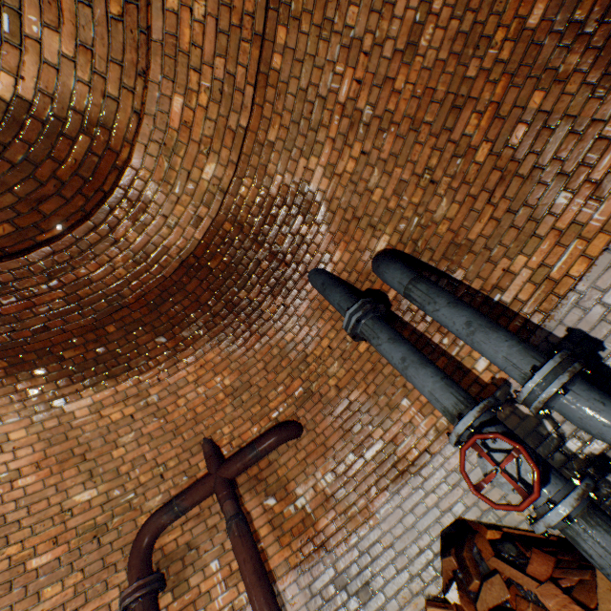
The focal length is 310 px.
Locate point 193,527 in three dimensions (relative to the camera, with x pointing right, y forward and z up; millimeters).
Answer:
(-1194, 3252, -2363)

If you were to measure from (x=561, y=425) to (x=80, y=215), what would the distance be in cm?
428

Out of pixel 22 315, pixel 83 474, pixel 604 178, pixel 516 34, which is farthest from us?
pixel 83 474

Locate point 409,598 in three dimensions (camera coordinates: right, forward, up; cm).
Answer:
(89, 262, -251)

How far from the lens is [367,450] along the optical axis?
3.29 meters

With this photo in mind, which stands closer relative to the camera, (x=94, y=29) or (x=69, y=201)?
(x=94, y=29)

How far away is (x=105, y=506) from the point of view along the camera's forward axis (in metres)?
3.21

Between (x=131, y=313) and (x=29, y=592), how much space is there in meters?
2.64

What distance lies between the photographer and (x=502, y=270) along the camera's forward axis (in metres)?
2.75

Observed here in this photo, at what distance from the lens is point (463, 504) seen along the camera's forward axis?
271cm

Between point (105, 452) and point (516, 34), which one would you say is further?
point (105, 452)

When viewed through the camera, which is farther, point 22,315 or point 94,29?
point 22,315

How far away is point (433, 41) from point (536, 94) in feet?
3.09

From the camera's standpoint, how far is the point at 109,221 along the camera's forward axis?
104 inches

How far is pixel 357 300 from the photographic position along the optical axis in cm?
312

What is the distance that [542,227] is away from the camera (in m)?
2.53

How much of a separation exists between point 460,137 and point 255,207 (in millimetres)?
2060

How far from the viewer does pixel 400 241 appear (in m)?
3.26

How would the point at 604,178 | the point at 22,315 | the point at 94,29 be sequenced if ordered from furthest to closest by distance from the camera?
the point at 22,315
the point at 604,178
the point at 94,29

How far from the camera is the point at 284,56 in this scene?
2.66 m

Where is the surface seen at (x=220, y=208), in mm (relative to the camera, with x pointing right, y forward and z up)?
(-885, 3166, 1004)

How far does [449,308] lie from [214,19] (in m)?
2.80

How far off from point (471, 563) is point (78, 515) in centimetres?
367
